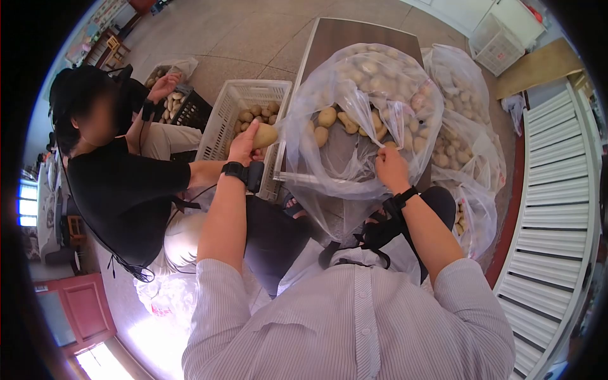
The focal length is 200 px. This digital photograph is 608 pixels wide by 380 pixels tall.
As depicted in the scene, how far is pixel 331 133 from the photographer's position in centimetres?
63.5

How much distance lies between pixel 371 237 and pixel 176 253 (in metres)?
0.698

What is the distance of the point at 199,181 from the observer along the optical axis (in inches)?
20.22

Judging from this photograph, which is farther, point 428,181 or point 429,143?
point 428,181

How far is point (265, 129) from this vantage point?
475 millimetres

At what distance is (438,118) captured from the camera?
1.814 ft

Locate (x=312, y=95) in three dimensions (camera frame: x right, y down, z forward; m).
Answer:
(-0.018, -0.343, 0.578)

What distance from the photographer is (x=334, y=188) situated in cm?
59.1

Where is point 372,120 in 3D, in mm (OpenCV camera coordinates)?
(169, -245, 555)

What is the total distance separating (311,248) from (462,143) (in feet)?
2.743

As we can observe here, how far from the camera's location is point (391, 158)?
50.0 cm

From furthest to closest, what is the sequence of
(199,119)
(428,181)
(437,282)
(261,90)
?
1. (199,119)
2. (261,90)
3. (428,181)
4. (437,282)

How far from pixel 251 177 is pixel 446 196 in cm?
52.6

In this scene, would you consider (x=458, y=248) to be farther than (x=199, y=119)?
No

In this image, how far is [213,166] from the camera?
527 millimetres

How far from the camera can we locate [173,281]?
2.078 feet

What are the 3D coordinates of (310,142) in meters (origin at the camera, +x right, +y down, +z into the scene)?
(-0.024, -0.171, 0.578)

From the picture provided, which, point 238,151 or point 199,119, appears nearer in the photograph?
point 238,151

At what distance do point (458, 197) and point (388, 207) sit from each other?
496mm

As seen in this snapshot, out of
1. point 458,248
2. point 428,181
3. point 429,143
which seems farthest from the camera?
point 428,181

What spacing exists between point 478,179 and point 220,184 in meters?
0.996

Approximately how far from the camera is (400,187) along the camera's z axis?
1.492 ft

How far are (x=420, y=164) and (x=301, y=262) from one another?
1.541ft
